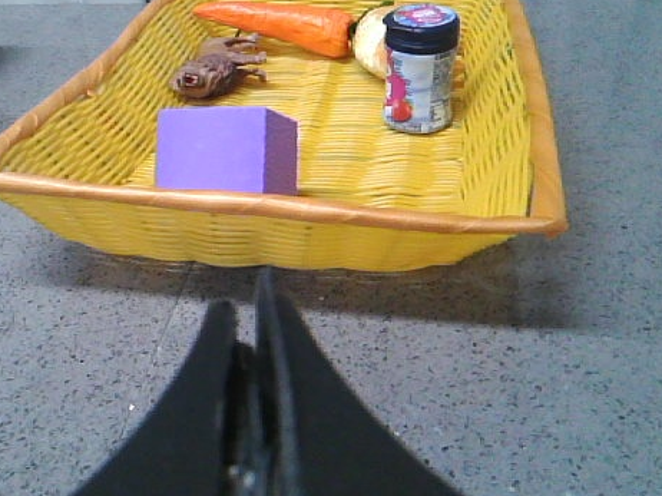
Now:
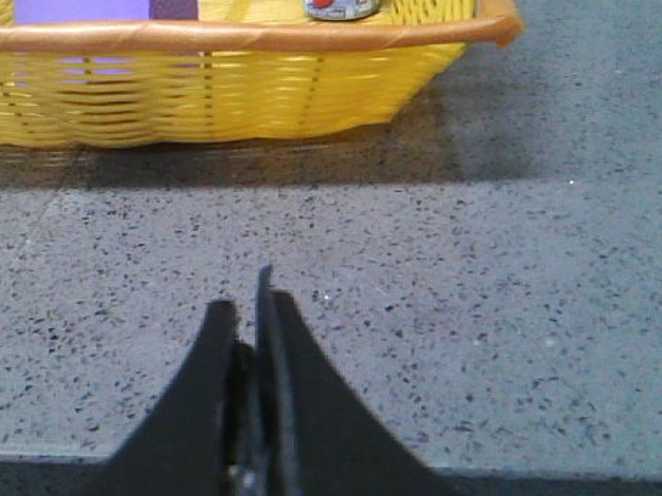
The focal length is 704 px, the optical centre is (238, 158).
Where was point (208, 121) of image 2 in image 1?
[303, 255]
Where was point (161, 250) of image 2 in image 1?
hidden
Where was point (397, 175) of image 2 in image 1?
[458, 313]
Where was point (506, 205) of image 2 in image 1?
[547, 356]
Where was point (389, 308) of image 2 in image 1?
[444, 449]
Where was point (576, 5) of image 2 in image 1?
[634, 129]
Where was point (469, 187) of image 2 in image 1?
[517, 332]
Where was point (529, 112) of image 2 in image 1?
[577, 255]
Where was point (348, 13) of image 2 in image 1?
[423, 128]
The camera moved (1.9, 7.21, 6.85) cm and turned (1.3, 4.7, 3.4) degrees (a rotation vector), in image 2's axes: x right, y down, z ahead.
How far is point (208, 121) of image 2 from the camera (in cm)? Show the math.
Match in image 1: (303, 255)
Lens distortion: small
Corrected for the turn = (303, 255) rotated by (-1.3, -4.7, -3.4) degrees = (251, 269)
Disparity in y = 269 - 121 = 148 px
Pixels from centre = 269 - 158 = 111 px
Depth = (focal length × move down - pixels from centre × move ahead) / disparity = (704 × 7.21 - 111 × 6.85) / 148 = (5075.84 - 760.35) / 148 = 4315.49 / 148 = 29.2 cm
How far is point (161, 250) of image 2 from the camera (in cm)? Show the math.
Match in image 1: hidden, so can't triangulate
Depth by eye ≈ 26.0 cm
